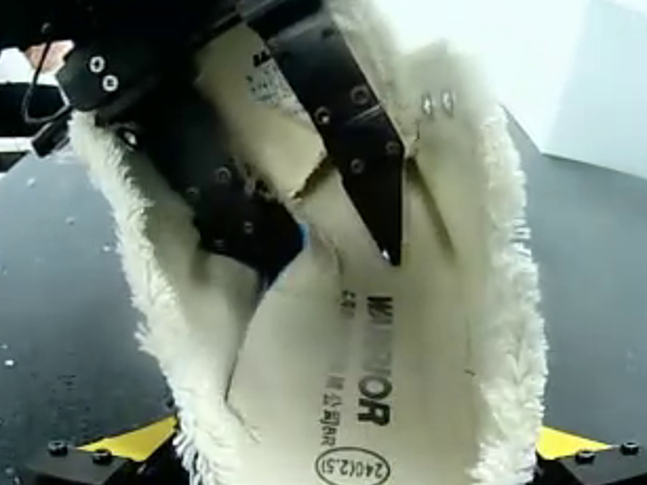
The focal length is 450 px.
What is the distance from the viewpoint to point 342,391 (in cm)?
10.5

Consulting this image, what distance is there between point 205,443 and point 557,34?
0.37 m

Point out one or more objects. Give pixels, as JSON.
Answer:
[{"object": "shoe", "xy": [483, 380]}]

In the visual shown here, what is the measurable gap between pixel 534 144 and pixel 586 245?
149mm

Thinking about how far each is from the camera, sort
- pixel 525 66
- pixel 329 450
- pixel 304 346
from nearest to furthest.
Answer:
pixel 329 450 < pixel 304 346 < pixel 525 66

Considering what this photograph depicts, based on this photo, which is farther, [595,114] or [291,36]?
[595,114]

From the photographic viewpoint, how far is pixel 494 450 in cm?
7.0

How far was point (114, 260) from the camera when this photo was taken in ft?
0.59

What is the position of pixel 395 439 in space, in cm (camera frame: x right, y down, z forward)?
(1.6, 4.4, 9.2)

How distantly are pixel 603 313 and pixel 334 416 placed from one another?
14.9 cm

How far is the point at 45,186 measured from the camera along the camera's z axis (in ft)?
0.74

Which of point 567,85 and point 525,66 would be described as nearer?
point 567,85

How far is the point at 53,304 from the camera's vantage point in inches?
6.09

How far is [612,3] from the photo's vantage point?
0.788 ft

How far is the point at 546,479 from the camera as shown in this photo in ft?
0.22

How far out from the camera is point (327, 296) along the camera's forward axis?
0.420 ft

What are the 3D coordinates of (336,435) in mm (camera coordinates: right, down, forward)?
(3, 44, 95)

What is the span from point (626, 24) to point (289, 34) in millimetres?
295
